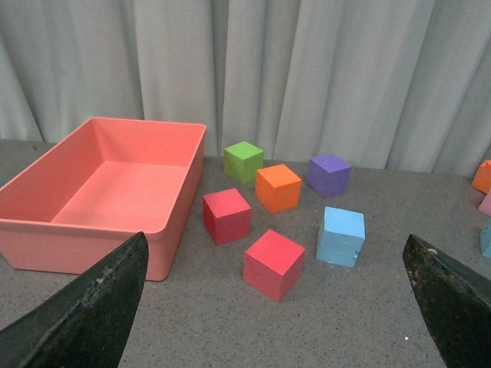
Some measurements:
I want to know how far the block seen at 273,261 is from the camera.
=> approximately 393 mm
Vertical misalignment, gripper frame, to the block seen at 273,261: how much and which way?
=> 210 mm down
